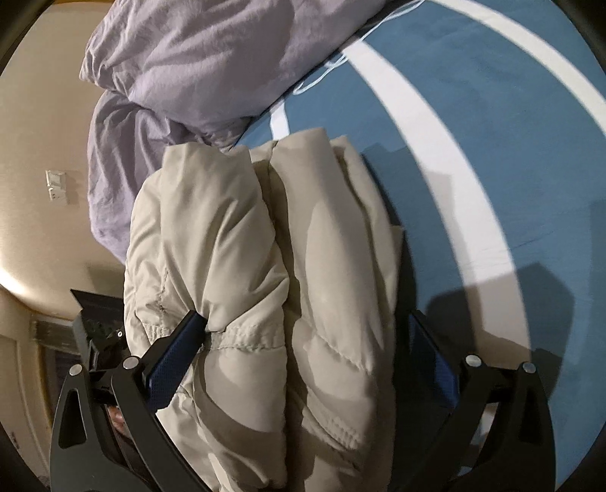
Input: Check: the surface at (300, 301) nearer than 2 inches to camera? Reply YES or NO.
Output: NO
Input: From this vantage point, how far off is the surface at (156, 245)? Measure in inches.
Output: 4.5 inches
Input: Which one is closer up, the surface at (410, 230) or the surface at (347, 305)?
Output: the surface at (347, 305)
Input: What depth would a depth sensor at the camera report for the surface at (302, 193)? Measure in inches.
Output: 4.0 inches
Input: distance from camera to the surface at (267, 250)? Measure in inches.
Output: 3.9 inches
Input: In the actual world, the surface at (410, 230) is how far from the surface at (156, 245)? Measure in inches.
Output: 5.6 inches
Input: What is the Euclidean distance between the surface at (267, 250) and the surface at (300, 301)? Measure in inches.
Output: 1.0 inches
